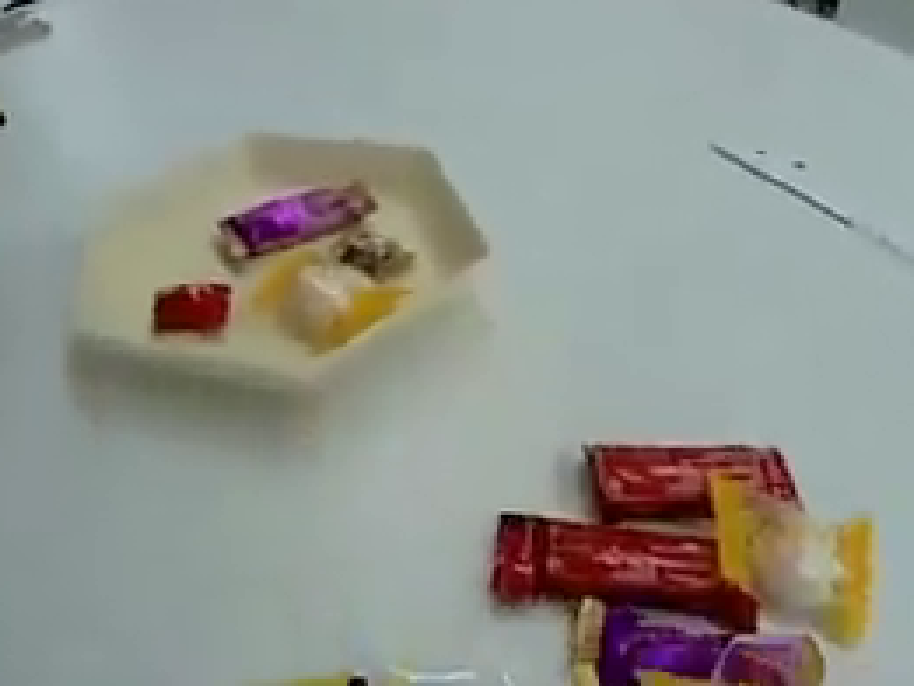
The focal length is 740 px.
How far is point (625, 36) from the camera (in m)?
0.744
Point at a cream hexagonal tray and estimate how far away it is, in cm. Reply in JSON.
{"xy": [152, 246], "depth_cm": 37.8}
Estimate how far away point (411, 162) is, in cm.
41.6
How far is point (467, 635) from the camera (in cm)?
23.3
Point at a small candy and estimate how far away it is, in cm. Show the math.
Location: (316, 211)
Opposite edges: (215, 244), (369, 195)
Size in pixels = sqrt((369 - 215)^2 + (244 - 195)^2) = 162 px
Real size ≈ 8.9 cm
Distance from the camera = focal length * real size / size in pixels = 740 * 8.9 / 162 = 40.7 cm
